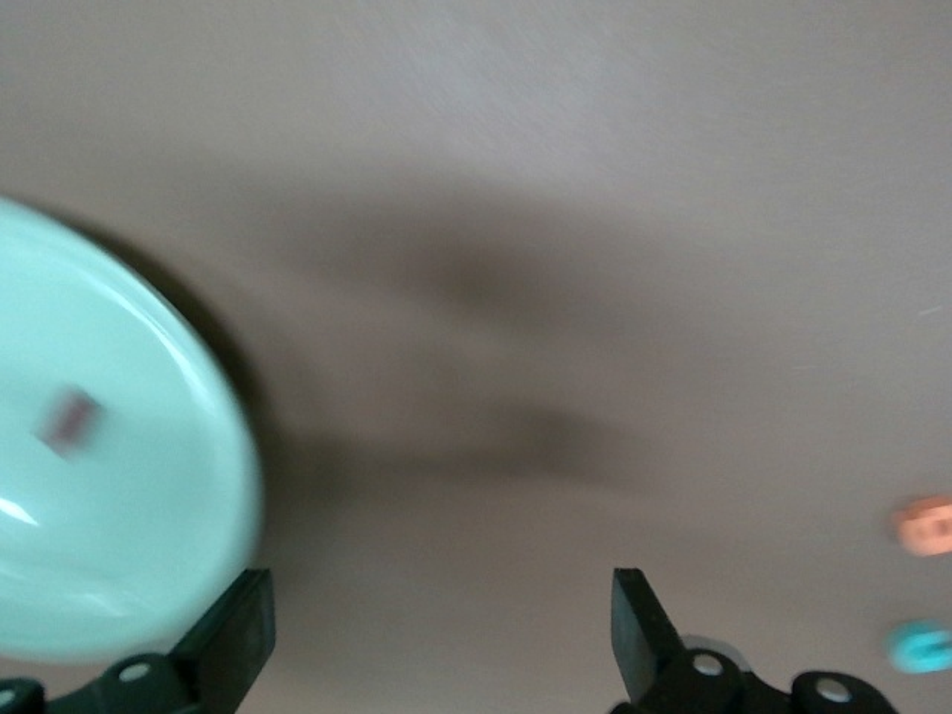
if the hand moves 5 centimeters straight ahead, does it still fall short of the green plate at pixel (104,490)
yes

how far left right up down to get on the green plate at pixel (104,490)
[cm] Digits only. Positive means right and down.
-15.1, -0.1

